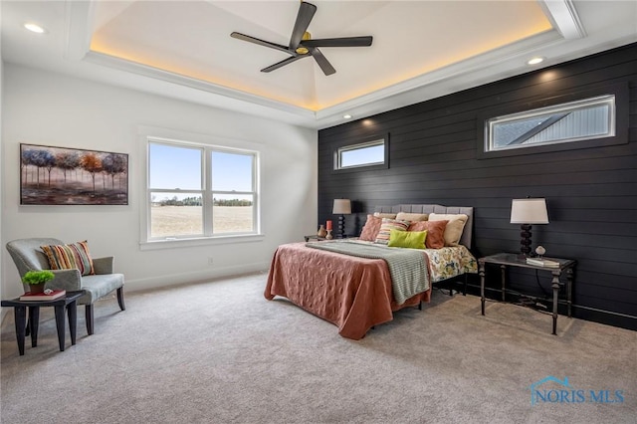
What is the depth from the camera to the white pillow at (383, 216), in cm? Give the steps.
Edge pixels: (373, 214), (396, 216)
Actual size parallel to the image plane ~ 35.3 cm
Size in pixels = sqrt((396 - 373)**2 + (216 - 214)**2) = 23 px
Focal length ~ 300 px
Distance = focal length * actual size / size in pixels = 300 * 35.3 / 23 = 460.4 cm
